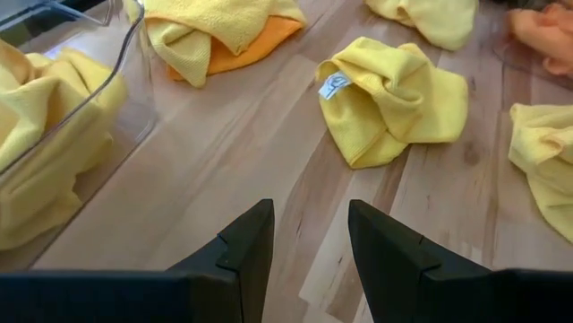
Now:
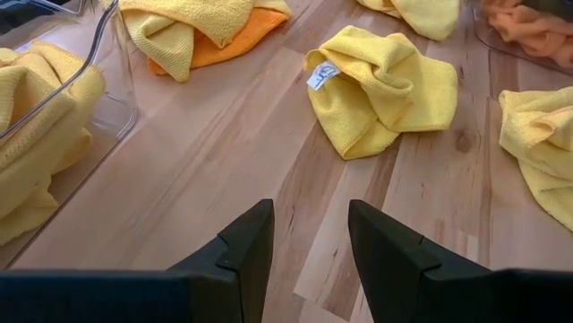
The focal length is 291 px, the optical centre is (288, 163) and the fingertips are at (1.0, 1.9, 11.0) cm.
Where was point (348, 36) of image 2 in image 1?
[361, 48]
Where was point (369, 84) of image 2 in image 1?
[380, 96]
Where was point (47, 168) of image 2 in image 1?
[72, 170]
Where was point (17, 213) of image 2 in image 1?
[44, 211]
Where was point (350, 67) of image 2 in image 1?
[361, 79]
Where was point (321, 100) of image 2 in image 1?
[332, 110]
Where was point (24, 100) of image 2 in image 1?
[56, 109]
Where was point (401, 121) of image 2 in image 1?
[410, 133]
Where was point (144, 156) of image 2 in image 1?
[162, 158]
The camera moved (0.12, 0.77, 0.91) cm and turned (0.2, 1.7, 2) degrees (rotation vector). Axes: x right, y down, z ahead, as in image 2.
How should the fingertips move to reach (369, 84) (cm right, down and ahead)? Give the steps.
Match in image 1: (380, 96)
Lens distortion: small
Without the rotation = (380, 96) rotated by (-0.2, -1.7, -2) degrees = (368, 95)
Parallax in y = 95 - 84 = 11 px
Pixels from centre = 95 - 163 = -68 px
Depth = (focal length * move down - pixels from centre * move ahead) / parallax = (291 * 0.77 - (-68) * 0.91) / 11 = (224.07 - (-61.88)) / 11 = 285.95 / 11 = 26.0 cm
Right of the camera ~ 7.3 cm
Down from the camera ~ -7.2 cm
From the fingertips = (right, down, depth) - fingertips = (7.3, -7.2, 26.0) - (1.0, 1.9, 11.0) = (6.3, -9.1, 15.0) cm
Would closing now pinch that exact spot? no
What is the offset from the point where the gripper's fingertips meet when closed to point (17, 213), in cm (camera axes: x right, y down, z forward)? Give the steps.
Match in image 1: (44, 211)
Lens distortion: small
Without the rotation = (44, 211) rotated by (-0.2, -1.7, -2) degrees = (31, 222)
Parallax in x = 31 - 17 = 14 px
Pixels from centre = 31 - 288 = -257 px
Depth = (focal length * move right - pixels from centre * move ahead) / parallax = (291 * 0.12 - (-257) * 0.91) / 14 = (34.92 - (-233.87)) / 14 = 268.79 / 14 = 19.2 cm
Right of the camera ~ -18.1 cm
Down from the camera ~ 3.3 cm
From the fingertips = (right, down, depth) - fingertips = (-18.1, 3.3, 19.2) - (1.0, 1.9, 11.0) = (-19.1, 1.4, 8.2) cm
Would closing now pinch that exact spot? no
